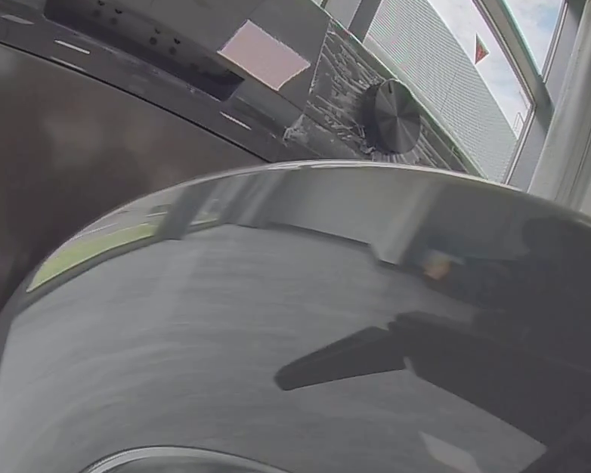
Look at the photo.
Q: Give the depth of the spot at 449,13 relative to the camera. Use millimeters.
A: 1545
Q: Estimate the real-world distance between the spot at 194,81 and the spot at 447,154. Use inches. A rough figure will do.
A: 10
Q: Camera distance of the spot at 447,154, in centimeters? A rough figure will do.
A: 39
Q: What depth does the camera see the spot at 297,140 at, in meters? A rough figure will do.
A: 0.28
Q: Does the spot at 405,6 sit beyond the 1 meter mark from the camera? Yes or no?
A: Yes
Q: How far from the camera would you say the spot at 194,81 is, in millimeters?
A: 228
